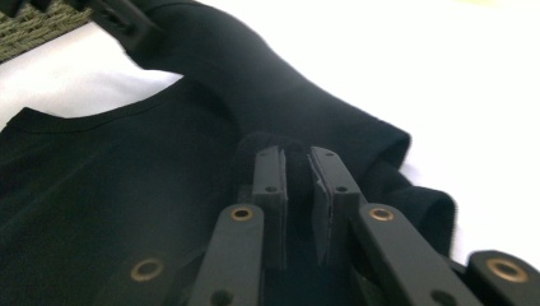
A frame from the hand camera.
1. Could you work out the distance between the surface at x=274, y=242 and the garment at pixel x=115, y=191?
11.9 cm
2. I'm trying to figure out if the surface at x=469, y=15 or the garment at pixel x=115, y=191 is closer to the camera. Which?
The garment at pixel x=115, y=191
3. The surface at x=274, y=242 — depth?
7.7 cm
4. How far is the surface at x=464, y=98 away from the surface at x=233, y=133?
15.8 cm
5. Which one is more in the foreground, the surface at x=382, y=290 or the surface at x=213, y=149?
The surface at x=382, y=290
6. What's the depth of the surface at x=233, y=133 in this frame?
18.0 cm
